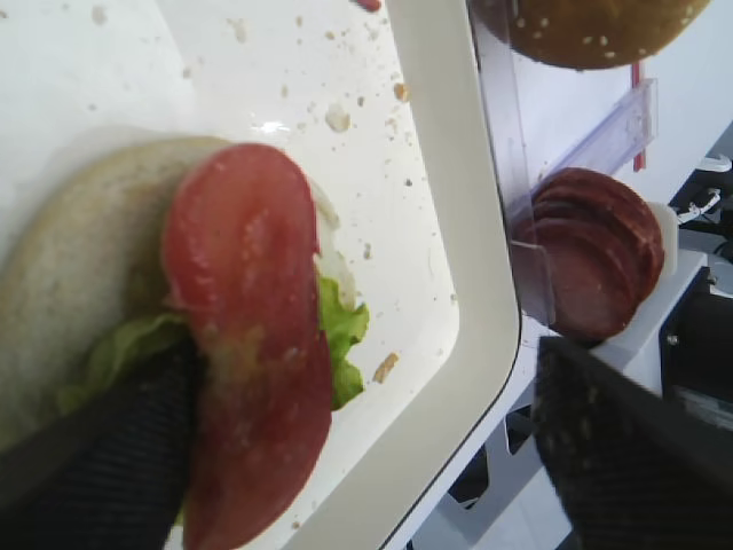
Q1. Would you say the tomato slice at pixel column 241, row 241 is less than 2.6 in from the gripper's fingertips? Answer yes or no.
A1. yes

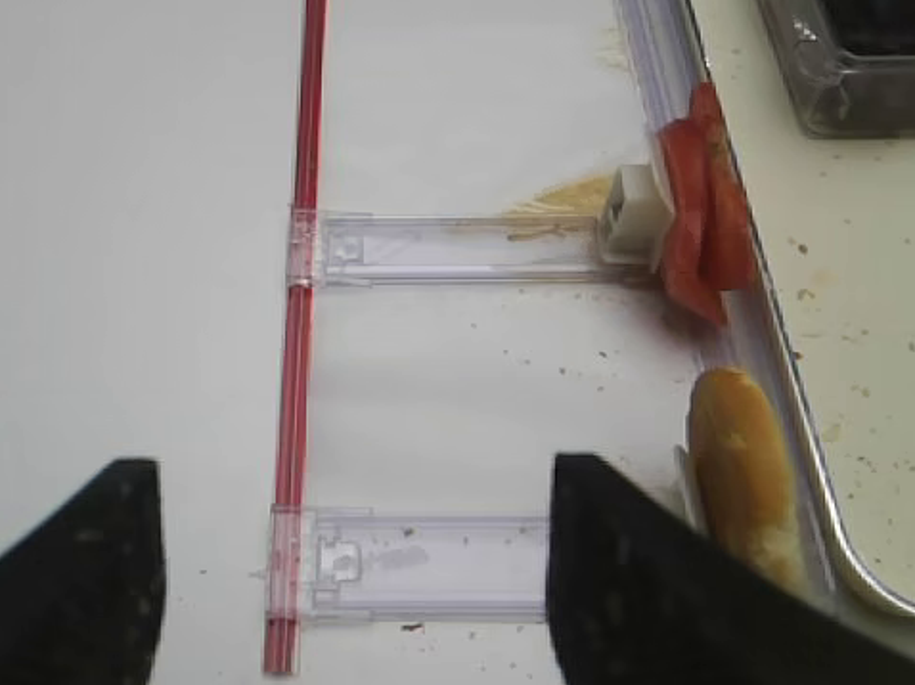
Q2. Would you say the tomato slice at pixel column 682, row 140 is less than 20 in from the gripper's fingertips? Answer yes or no.
A2. yes

